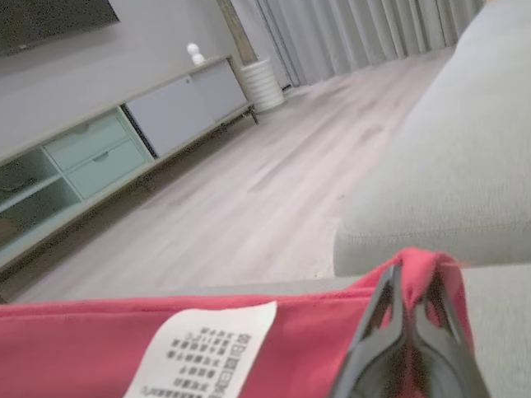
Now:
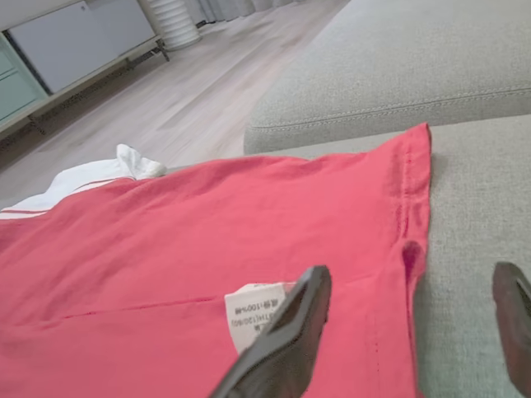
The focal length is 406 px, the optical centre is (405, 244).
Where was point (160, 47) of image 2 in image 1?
[250, 110]
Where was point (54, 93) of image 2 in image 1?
[160, 157]
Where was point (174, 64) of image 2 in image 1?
[262, 127]
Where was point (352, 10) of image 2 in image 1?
[433, 103]
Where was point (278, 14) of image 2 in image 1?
[356, 78]
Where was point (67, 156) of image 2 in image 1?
[167, 214]
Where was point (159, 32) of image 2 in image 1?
[250, 98]
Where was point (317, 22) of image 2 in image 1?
[391, 86]
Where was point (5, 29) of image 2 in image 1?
[122, 103]
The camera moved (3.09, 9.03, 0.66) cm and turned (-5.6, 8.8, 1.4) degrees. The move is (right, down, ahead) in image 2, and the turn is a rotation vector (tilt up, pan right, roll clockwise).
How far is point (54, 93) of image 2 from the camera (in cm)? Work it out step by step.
Match in image 1: (160, 157)
Lens distortion: too large to triangulate
Depth by eye ≈ 192.5 cm
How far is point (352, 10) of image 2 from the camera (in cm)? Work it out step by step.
Match in image 1: (433, 103)
Lens distortion: small
Without the rotation = (433, 103) rotated by (5.6, -8.8, -1.4) degrees = (366, 57)
Shift in y = 57 − 10 = 47 px
Pixels from centre = 57 − 244 = -187 px
Depth = (focal length × move down − pixels from centre × move ahead) / shift = (406 × 9.03 − (-187) × 0.66) / 47 = (3666.18 − (-123.42)) / 47 = 3789.6 / 47 = 80.6 cm
